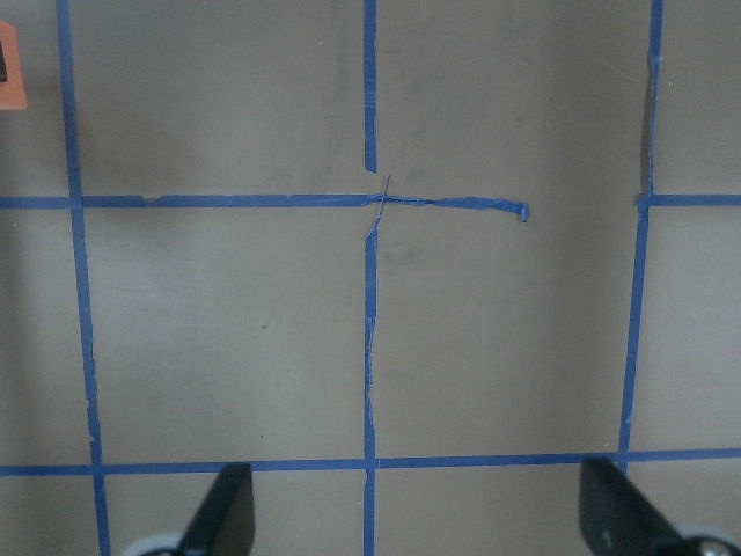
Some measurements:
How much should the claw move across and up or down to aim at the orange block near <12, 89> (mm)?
265 to the left, 167 up
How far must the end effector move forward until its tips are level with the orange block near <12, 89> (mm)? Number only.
227
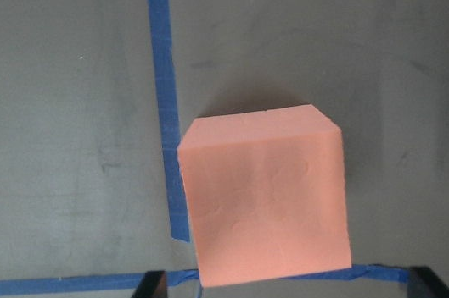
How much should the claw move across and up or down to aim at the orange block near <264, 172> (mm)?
9 to the left, 45 up
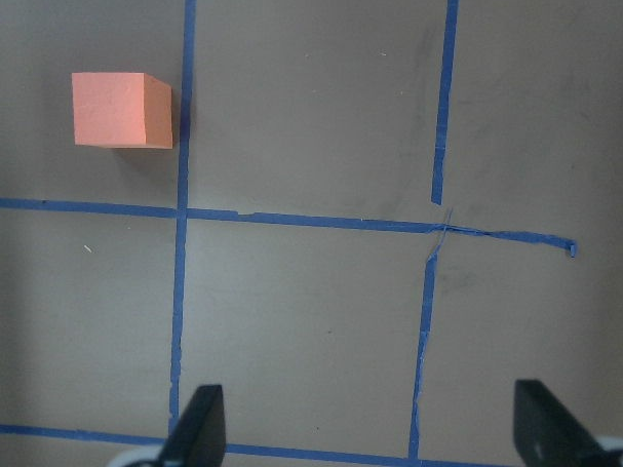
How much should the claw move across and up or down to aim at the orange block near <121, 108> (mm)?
186 to the left, 127 up
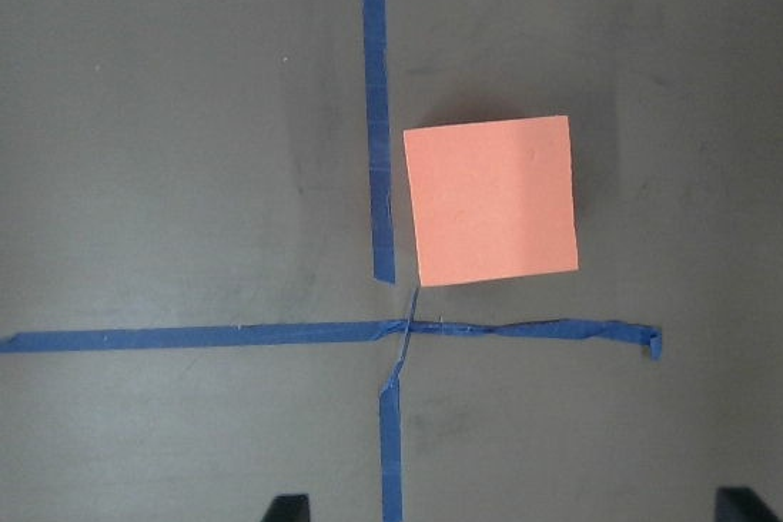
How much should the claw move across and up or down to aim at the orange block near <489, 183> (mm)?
1 to the left, 80 up
